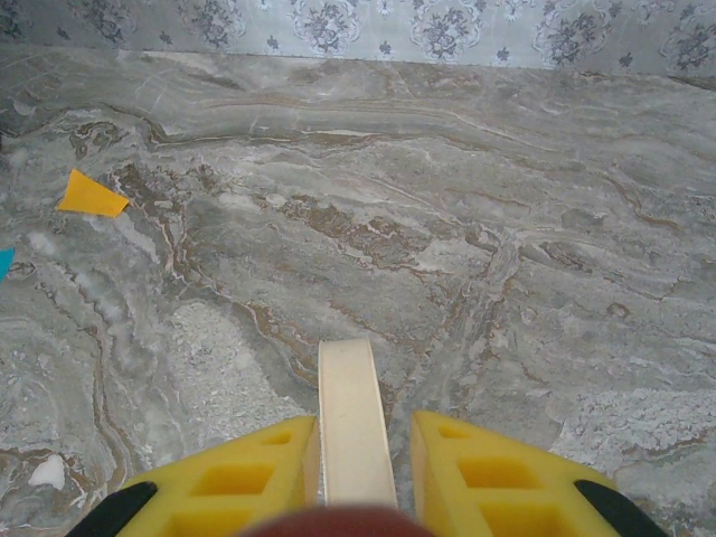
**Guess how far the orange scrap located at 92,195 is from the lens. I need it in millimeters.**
367

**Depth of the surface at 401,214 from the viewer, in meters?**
0.35

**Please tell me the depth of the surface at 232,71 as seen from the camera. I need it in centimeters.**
45

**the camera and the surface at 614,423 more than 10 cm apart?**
Yes

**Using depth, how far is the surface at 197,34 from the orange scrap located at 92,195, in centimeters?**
21

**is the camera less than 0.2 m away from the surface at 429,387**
No

